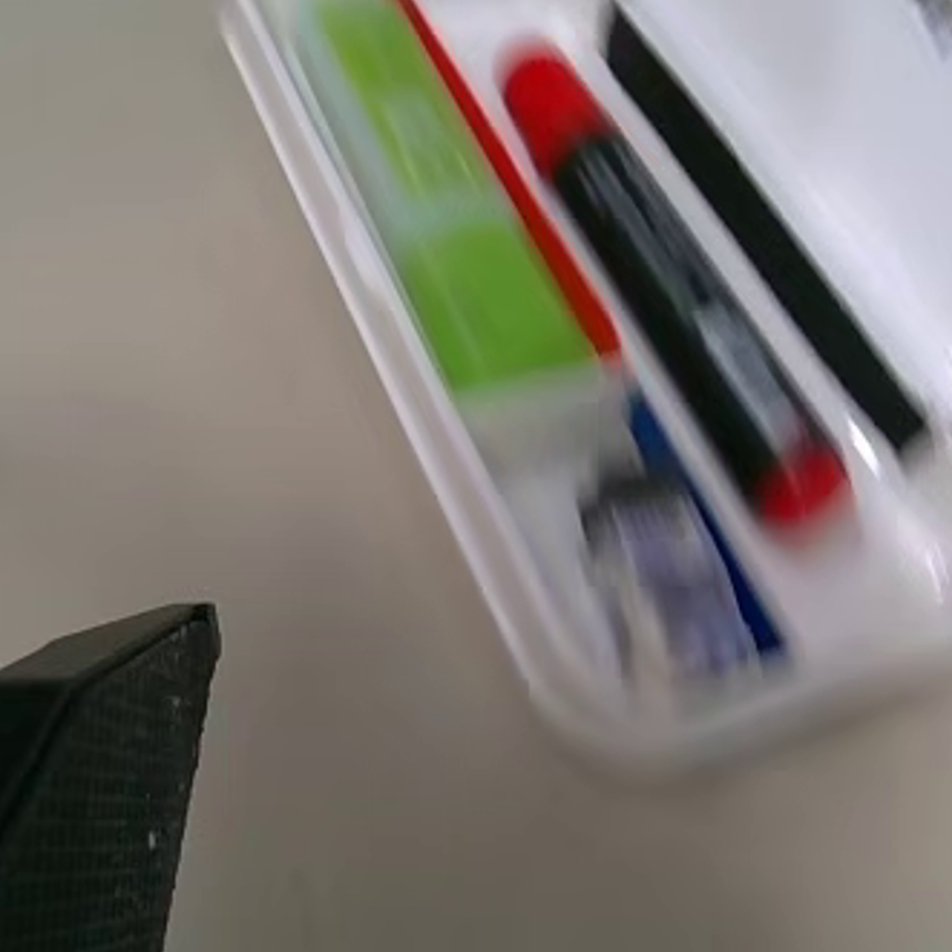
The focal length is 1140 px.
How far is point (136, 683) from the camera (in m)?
0.083
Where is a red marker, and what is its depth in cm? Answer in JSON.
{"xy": [775, 452], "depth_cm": 19.5}
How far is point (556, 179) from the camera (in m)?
0.230
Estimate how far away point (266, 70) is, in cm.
23.9
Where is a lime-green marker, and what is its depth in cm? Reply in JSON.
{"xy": [487, 303], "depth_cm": 20.6}
